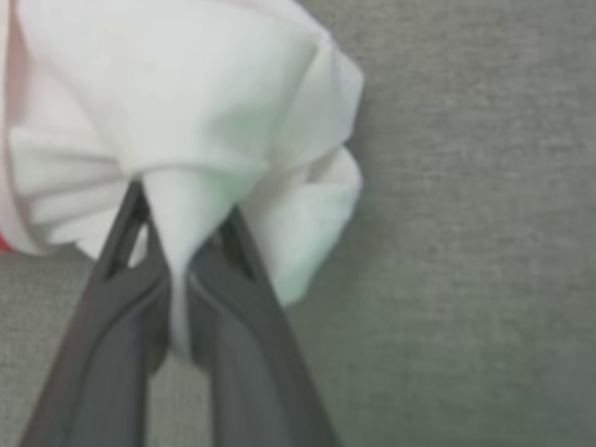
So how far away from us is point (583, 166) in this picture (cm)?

13.7

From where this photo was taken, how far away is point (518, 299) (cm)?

13.2

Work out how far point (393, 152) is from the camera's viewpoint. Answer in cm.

14.1

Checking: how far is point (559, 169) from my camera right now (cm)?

13.7

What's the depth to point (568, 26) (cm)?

14.5

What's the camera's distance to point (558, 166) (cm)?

13.7

